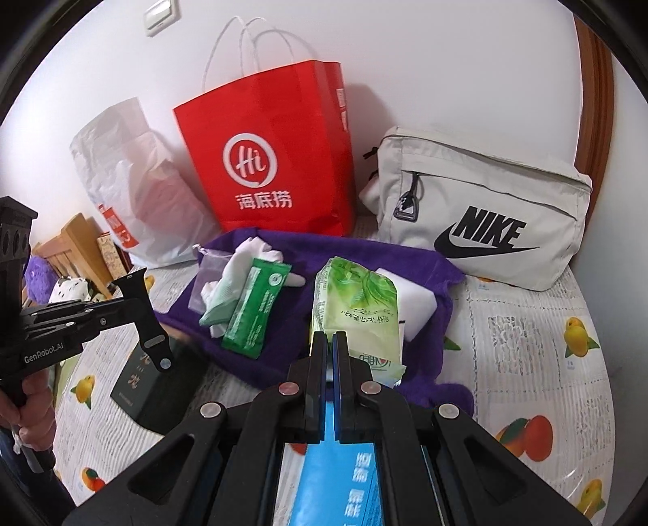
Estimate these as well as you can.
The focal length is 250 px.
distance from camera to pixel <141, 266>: 0.44 metres
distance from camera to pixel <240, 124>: 0.26 metres
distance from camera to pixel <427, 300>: 0.23 metres
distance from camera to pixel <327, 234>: 0.36 metres
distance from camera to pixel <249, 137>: 0.27 metres
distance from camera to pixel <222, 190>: 0.35 metres
